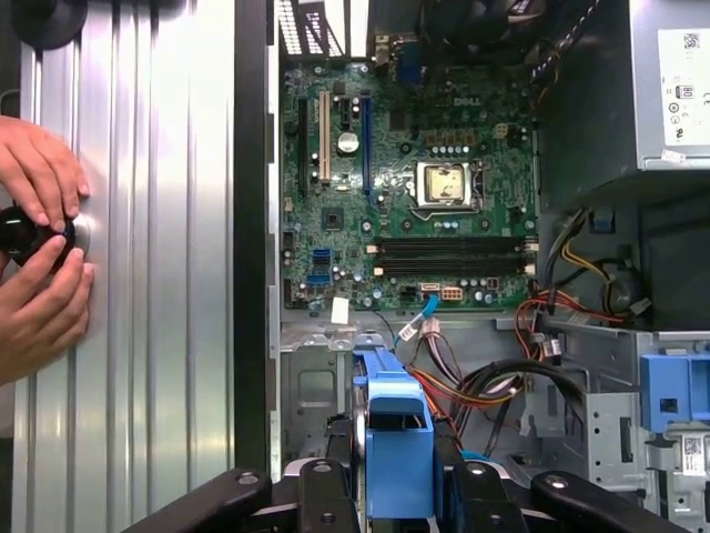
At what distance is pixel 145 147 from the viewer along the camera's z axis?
45.1 cm

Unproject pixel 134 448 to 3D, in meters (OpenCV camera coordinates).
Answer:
(-0.220, 0.176, 0.434)

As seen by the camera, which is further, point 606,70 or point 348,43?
point 348,43

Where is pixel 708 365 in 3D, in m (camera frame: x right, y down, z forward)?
(0.220, 0.058, 0.270)

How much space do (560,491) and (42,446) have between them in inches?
19.85

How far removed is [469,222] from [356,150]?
13.2 centimetres

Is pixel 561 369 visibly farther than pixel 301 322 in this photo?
No

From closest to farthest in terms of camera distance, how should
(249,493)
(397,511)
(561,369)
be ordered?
1. (249,493)
2. (397,511)
3. (561,369)

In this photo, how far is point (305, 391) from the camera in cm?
43.6

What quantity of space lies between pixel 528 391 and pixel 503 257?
0.415ft

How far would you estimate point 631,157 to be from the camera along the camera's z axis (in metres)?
0.292

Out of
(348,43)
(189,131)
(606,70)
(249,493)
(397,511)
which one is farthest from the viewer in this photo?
(189,131)

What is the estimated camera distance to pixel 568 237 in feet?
1.353

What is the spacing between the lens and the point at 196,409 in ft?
1.435

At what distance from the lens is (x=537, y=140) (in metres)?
0.446

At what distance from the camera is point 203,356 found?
0.440m

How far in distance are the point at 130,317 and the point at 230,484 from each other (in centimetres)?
39.4

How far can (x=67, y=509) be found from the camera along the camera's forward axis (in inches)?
16.92

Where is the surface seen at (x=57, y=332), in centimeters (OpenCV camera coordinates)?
(-28.2, 5.7, 41.2)

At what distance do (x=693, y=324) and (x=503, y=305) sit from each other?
15.6 centimetres

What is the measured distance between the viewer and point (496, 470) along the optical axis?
0.112 metres

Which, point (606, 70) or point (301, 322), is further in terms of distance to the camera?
point (301, 322)

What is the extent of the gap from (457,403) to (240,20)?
0.323m
